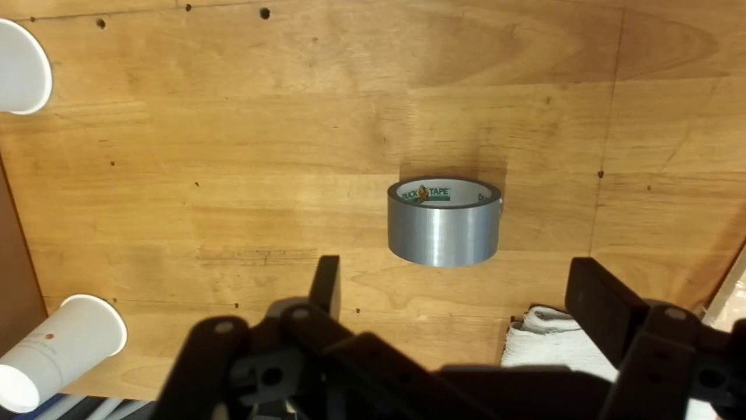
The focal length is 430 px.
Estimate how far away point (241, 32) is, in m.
0.377
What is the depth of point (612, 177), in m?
0.373
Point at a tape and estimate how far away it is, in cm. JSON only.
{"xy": [443, 237], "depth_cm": 32.6}
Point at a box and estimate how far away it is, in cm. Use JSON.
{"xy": [14, 275], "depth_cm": 49.0}
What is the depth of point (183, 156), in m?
0.430
